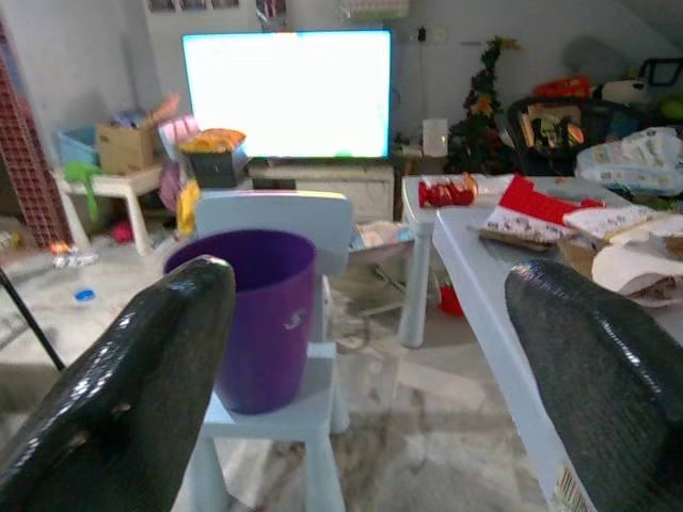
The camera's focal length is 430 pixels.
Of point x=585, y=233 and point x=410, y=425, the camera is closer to point x=585, y=233.
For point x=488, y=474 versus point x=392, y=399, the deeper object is point x=392, y=399.
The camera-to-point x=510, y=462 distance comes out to 42 in.
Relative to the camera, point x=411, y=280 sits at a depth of 54 in.
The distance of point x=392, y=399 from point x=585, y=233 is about 39 in.
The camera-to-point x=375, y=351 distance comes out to 57 in.
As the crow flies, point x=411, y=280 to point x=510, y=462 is 22 in.
